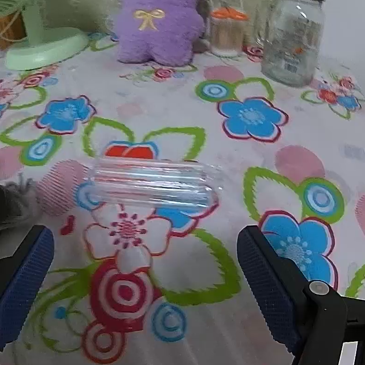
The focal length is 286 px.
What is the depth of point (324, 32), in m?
0.40
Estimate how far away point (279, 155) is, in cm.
25.7
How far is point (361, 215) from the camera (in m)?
0.20
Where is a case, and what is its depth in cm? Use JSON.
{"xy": [153, 187], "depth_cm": 21.9}
